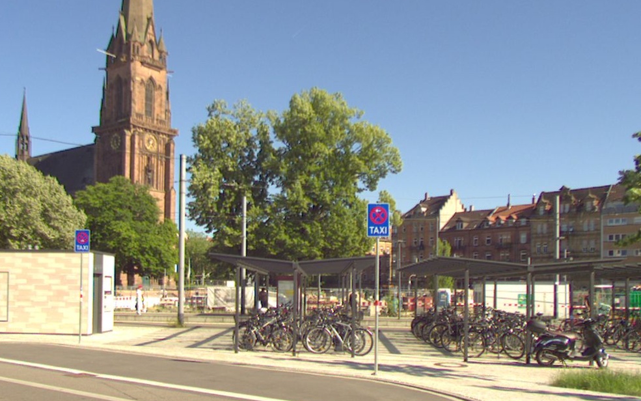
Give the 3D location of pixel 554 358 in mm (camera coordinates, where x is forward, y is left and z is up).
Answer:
(15430, -5383, -3574)

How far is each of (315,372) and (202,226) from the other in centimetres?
5077

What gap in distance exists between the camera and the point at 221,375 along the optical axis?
11.8m

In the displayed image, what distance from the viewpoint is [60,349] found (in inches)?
656

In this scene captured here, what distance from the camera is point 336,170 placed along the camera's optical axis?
61294 mm

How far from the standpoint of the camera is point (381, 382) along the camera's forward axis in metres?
11.4

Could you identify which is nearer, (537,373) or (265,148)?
(537,373)

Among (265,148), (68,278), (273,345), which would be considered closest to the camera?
(273,345)

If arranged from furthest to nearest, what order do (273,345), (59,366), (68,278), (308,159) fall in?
1. (308,159)
2. (68,278)
3. (273,345)
4. (59,366)

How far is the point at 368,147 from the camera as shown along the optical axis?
196 feet

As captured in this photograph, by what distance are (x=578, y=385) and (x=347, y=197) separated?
1862 inches

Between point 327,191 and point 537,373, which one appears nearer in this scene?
point 537,373

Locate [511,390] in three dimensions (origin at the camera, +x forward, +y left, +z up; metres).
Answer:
(11.11, -3.21, -3.12)

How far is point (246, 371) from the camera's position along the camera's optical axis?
12612 mm

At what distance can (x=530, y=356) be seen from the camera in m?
18.2

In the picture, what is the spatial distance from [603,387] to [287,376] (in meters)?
5.57

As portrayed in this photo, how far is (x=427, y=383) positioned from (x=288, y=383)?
251 cm

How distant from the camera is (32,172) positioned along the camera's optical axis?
2826 inches

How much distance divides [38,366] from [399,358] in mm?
8917

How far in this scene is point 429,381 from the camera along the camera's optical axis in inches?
462

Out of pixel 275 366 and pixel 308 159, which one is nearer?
pixel 275 366

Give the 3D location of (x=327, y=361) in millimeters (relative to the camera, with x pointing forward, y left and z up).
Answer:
(15579, -157, -3795)

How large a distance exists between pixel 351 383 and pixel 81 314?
13195 millimetres
